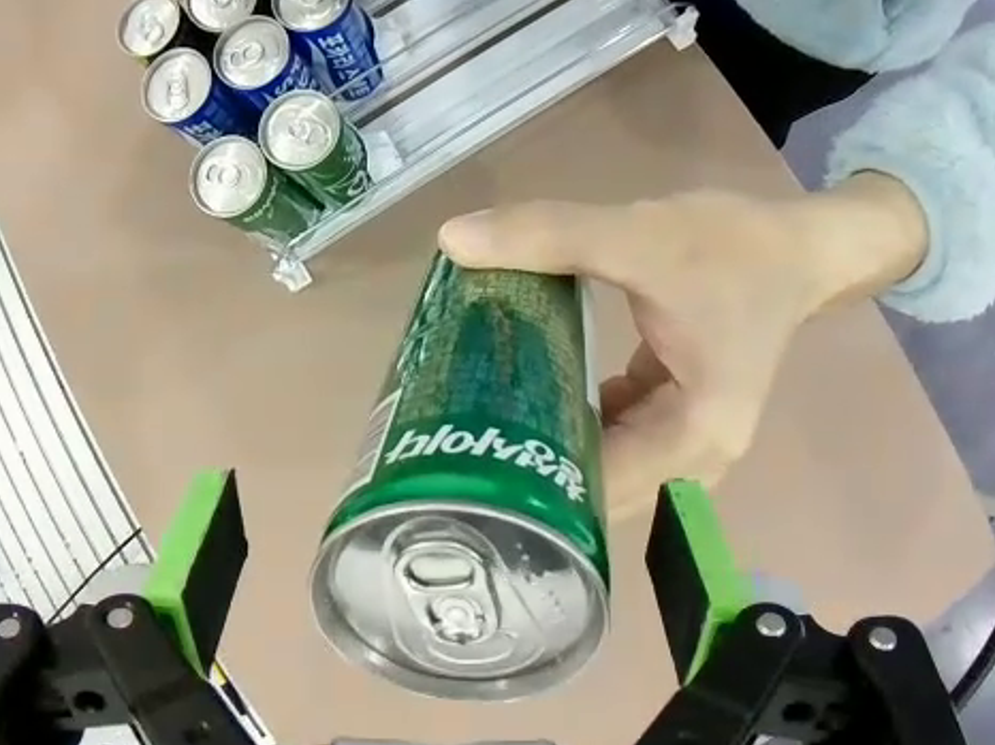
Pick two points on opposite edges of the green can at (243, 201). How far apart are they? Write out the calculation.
Physical span ≈ 4.1 cm
Edges: (226, 220), (272, 172)
Apparent span = √((272 - 226)² + (220 - 172)²) = 66 px
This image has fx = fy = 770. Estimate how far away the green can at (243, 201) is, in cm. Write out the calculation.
Depth = focal length · physical span / apparent span = 770 · 4.1 / 66 = 47.8 cm
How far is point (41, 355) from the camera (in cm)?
75.7
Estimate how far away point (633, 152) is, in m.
0.57
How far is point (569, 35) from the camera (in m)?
0.58
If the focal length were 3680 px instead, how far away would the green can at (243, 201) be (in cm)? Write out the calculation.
Depth = focal length · physical span / apparent span = 3680 · 4.1 / 66 = 228.6 cm
